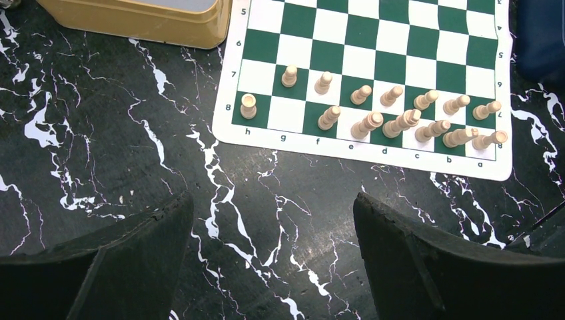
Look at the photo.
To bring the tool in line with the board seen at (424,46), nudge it right.
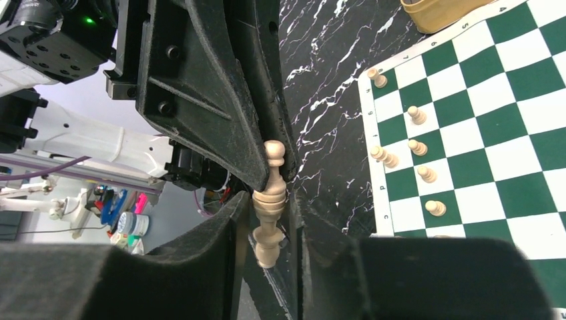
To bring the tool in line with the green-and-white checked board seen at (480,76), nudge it right.
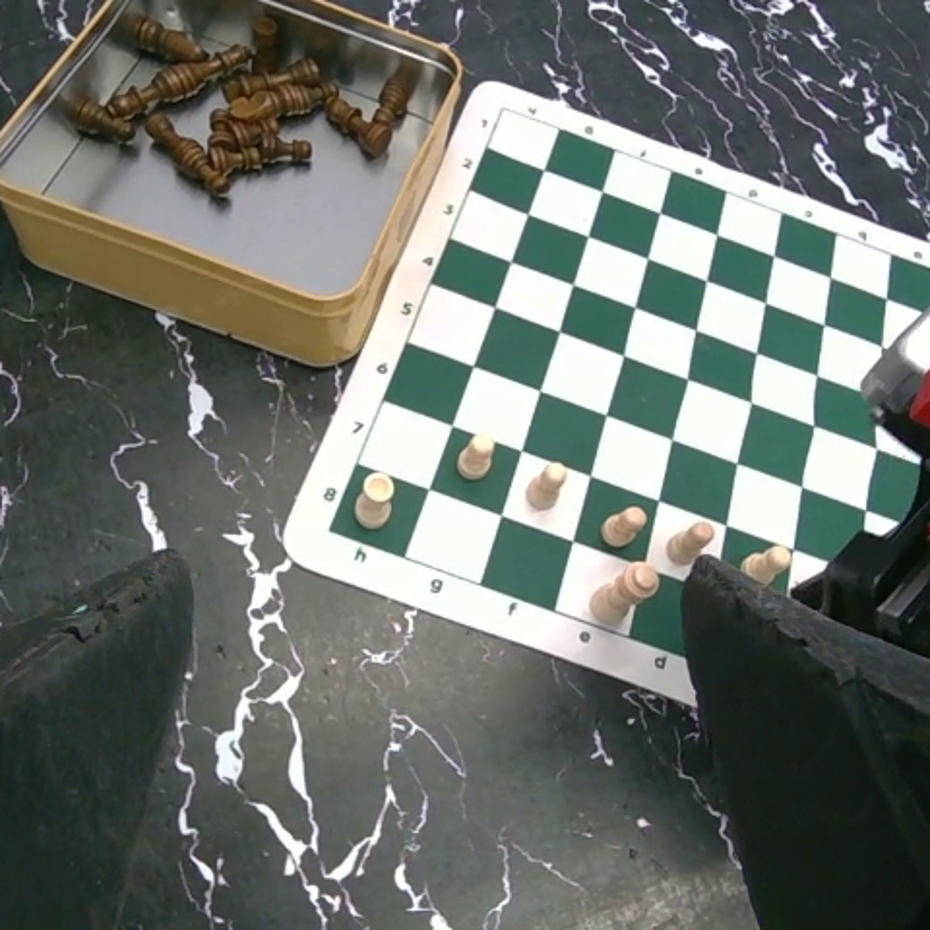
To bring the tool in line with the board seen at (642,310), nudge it right.
